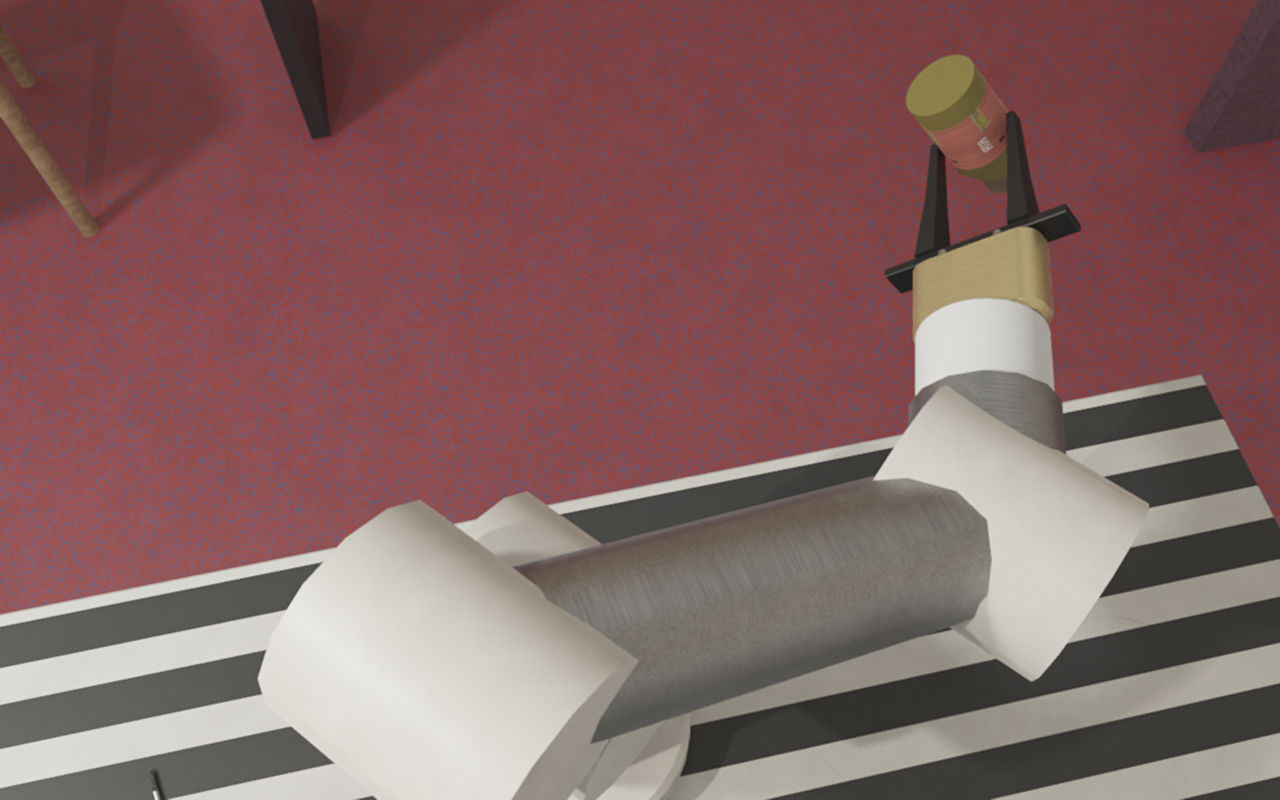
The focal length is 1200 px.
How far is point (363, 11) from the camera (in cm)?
221.9
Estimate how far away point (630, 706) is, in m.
0.478
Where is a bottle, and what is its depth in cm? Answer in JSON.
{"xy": [963, 119], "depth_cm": 71.2}
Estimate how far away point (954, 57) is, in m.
0.723
